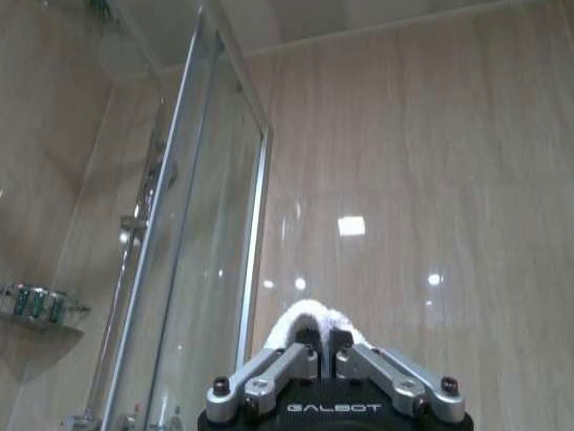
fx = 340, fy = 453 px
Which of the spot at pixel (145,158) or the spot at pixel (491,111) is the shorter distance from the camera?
spot at pixel (491,111)
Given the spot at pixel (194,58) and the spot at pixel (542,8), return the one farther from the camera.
spot at pixel (542,8)
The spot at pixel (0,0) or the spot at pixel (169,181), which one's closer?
spot at pixel (169,181)
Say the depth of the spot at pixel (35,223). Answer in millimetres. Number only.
1322
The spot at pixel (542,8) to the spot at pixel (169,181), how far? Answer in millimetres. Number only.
1317
